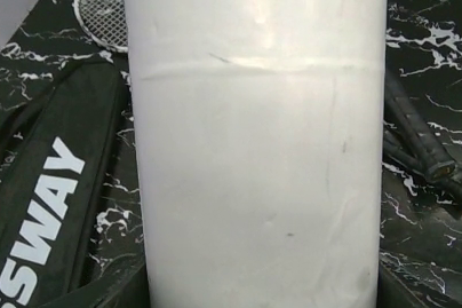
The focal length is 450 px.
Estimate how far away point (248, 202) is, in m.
0.093
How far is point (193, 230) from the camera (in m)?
0.098
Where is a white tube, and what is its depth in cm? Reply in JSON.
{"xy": [257, 24], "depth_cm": 8.6}
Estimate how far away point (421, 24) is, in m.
0.528
